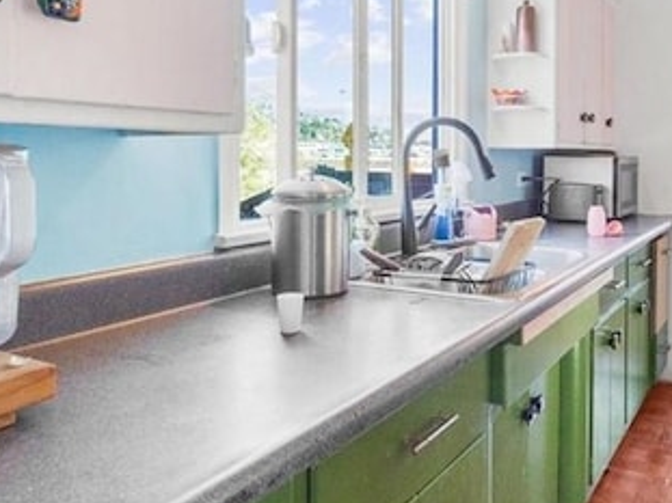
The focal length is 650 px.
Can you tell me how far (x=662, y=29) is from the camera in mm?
3255

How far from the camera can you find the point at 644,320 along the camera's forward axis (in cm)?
284

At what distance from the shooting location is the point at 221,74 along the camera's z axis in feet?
3.72

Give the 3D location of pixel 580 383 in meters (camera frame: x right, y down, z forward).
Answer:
(0.76, 0.41, 1.98)

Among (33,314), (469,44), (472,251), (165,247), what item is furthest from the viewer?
(469,44)

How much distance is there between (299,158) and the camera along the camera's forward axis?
1937mm

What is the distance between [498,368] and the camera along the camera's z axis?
4.48 feet

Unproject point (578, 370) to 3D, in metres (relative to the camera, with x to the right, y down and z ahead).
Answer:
(0.75, 0.37, 1.95)

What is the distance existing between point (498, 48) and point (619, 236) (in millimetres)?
964

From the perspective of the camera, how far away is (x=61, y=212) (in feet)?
4.19

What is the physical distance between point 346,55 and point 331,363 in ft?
4.29

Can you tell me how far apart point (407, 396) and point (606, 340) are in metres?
1.46

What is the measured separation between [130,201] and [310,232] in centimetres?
37

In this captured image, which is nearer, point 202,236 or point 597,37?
point 202,236

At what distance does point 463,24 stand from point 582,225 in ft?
3.60

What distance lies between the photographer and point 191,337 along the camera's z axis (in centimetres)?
126

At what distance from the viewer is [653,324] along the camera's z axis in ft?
9.85

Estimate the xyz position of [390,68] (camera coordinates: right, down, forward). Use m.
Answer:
(0.20, -0.66, 2.30)

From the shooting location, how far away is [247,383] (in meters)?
1.00

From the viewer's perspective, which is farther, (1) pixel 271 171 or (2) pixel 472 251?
(2) pixel 472 251

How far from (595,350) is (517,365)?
2.55ft

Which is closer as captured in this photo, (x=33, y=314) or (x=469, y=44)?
(x=33, y=314)

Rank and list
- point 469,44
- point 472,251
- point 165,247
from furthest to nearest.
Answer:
point 469,44
point 472,251
point 165,247
